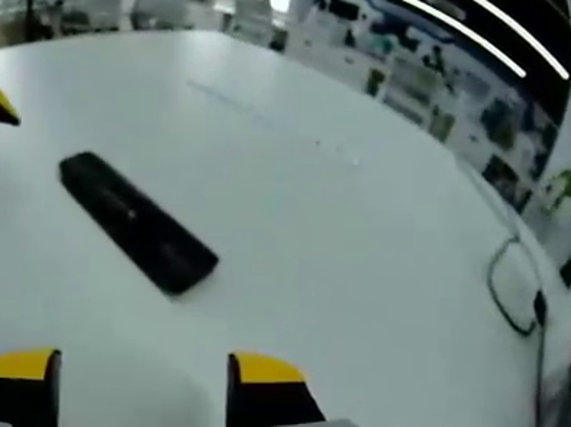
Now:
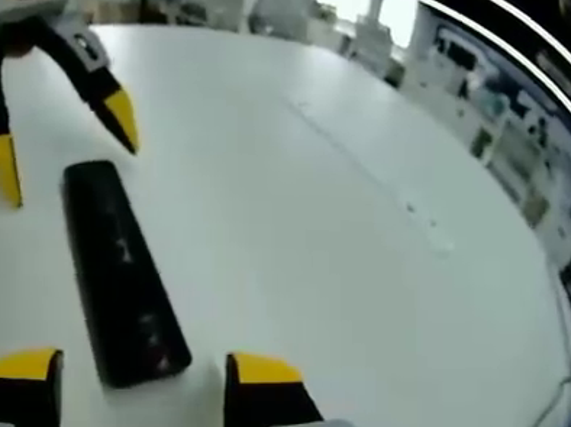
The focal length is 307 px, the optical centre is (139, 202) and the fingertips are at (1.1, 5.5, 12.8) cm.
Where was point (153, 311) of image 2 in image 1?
[168, 241]
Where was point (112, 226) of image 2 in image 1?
[111, 195]
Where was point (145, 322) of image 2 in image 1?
[167, 248]
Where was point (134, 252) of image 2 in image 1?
[136, 208]
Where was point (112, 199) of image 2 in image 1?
[101, 177]
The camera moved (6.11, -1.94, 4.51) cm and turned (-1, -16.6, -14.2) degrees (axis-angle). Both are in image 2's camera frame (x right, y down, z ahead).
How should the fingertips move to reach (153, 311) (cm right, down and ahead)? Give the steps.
In image 1: (168, 241)
Lens distortion: small
Corrected for the turn = (168, 241) rotated by (1, 16.6, 14.2) degrees = (251, 256)
Disparity in x = 251 − 153 = 98 px
Pixels from centre = 251 − 139 = 112 px
Depth = (focal length × move right − pixels from centre × move ahead) ÷ disparity = (307 × 6.11 − 112 × 4.51) ÷ 98 = (1875.77 − 505.12) ÷ 98 = 1370.65 ÷ 98 = 14.0 cm
Right of the camera ≈ 0.7 cm
Down from the camera ≈ 5.2 cm
Offset = (right, down, depth) − fingertips = (0.7, 5.2, 14.0) − (1.1, 5.5, 12.8) = (-0.4, -0.3, 1.2) cm
Is that point where the fingertips would close? maybe
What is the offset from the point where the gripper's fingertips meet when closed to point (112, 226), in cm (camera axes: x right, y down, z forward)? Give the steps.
In image 1: (111, 195)
Lens distortion: small
Corrected for the turn = (111, 195) rotated by (1, 16.6, 14.2) degrees = (203, 194)
Disparity in x = 203 − 112 = 91 px
Pixels from centre = 203 − 139 = 64 px
Depth = (focal length × move right − pixels from centre × move ahead) ÷ disparity = (307 × 6.11 − 64 × 4.51) ÷ 91 = (1875.77 − 288.64) ÷ 91 = 1587.13 ÷ 91 = 17.4 cm
Right of the camera = (x − centre x) × depth ÷ focal length = (112 − 139) × 17.4 ÷ 307 = -1.5 cm
Down from the camera = (y − centre y) × depth ÷ focal length = (226 − 202) × 17.4 ÷ 307 = 1.4 cm
Offset = (right, down, depth) − fingertips = (-1.5, 1.4, 17.4) − (1.1, 5.5, 12.8) = (-2.6, -4.1, 4.6) cm
Is that point where the fingertips would close? no
